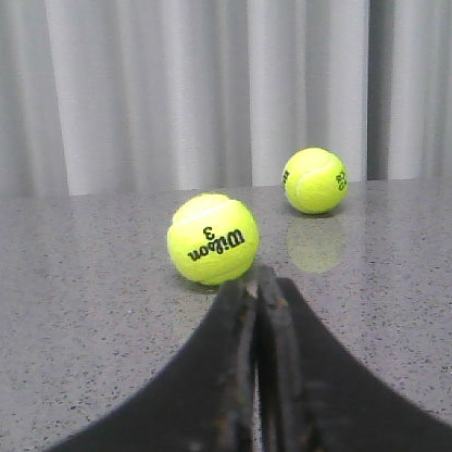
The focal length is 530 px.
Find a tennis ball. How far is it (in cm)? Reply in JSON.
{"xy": [213, 230], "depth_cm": 37.4}
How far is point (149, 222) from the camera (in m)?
0.561
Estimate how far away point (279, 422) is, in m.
0.085
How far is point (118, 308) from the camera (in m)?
0.377
